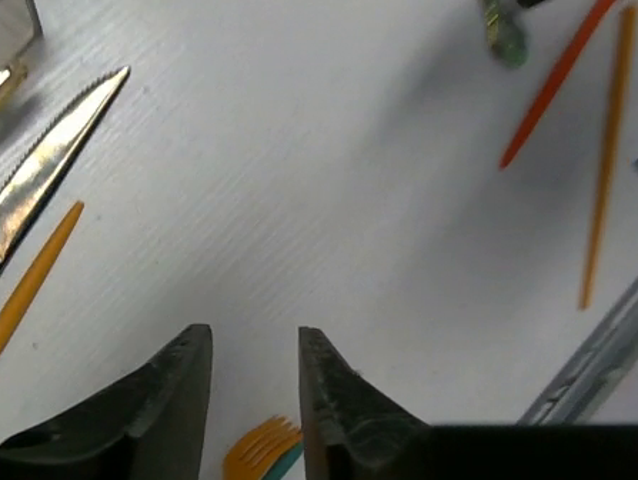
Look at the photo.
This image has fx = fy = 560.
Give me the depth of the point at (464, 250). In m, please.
Roughly 0.34 meters

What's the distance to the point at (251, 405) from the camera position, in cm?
Roughly 29 centimeters

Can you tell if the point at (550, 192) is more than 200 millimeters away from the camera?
Yes

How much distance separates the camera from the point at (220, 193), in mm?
Roughly 282 millimeters

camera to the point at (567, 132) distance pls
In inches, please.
Roughly 14 inches

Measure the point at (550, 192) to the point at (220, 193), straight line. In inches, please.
Roughly 8 inches

